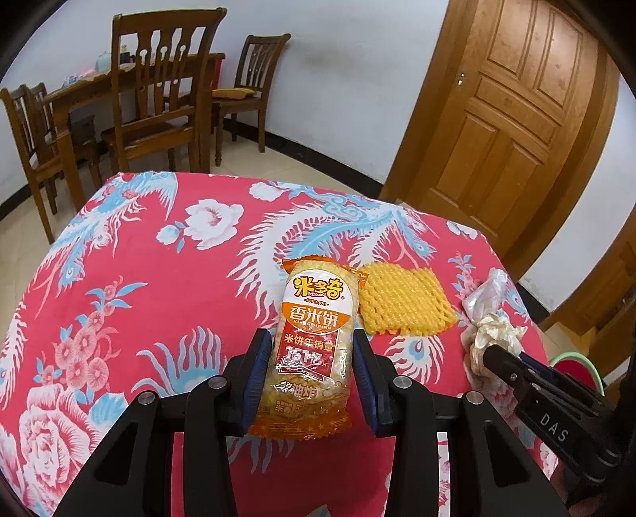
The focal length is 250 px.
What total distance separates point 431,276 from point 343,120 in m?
1.416

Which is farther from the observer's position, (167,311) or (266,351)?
(167,311)

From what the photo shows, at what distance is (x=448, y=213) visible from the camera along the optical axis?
1352 mm

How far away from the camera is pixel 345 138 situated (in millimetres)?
1337

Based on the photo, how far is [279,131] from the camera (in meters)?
1.568

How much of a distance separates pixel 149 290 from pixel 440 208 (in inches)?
62.52

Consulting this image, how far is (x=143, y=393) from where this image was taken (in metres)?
0.063

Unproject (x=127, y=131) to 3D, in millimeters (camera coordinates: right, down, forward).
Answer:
(-661, -504, 578)

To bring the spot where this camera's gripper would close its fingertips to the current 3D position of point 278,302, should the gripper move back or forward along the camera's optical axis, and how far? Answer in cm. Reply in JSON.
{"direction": "forward", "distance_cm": 4.2}

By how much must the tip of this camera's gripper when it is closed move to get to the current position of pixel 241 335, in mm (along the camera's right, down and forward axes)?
(-46, 6, 18)

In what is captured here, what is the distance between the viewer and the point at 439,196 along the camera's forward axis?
133.5 centimetres

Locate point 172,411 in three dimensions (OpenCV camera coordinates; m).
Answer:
(-0.048, 0.047, 0.064)

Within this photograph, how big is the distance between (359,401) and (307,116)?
5.479 ft

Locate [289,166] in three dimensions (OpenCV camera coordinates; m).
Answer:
(-0.160, -0.711, 1.540)

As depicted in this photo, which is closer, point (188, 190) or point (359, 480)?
point (359, 480)

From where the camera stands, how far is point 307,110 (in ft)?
4.446

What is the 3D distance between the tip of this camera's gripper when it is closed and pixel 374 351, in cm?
5.5

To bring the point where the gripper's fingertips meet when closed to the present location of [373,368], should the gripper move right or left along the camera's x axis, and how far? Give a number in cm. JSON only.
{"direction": "right", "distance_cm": 2.3}

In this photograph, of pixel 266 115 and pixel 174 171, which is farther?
pixel 266 115

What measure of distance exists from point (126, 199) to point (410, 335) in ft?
1.043

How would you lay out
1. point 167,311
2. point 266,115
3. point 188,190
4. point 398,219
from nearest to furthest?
point 167,311
point 188,190
point 398,219
point 266,115

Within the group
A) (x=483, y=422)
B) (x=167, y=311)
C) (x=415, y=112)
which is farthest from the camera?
(x=415, y=112)

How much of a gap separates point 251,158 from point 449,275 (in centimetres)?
162.7

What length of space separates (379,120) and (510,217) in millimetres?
957

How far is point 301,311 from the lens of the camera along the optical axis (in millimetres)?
117

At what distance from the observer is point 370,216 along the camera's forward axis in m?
0.274

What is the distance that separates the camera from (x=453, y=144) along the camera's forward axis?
3.661 ft
